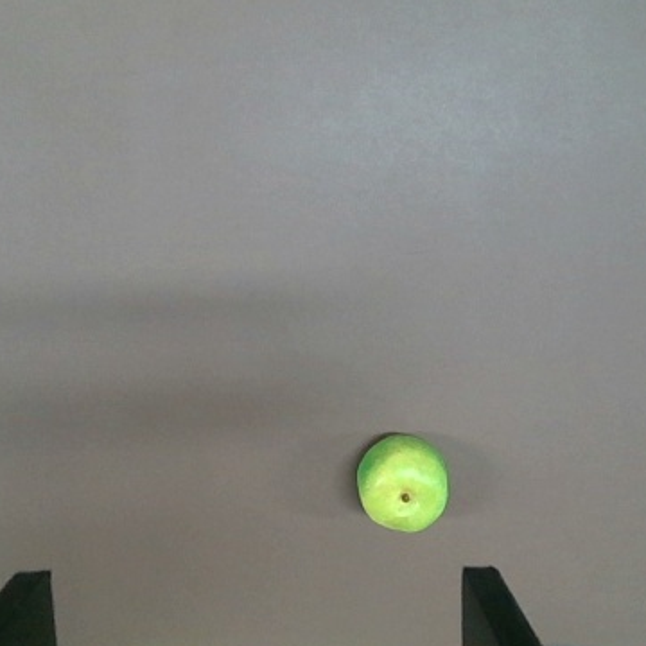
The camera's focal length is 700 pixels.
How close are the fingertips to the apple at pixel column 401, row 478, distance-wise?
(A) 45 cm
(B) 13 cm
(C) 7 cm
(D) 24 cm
A
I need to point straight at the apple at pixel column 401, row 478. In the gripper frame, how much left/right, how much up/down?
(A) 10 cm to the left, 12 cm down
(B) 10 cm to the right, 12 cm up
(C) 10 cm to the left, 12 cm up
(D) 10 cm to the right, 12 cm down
D
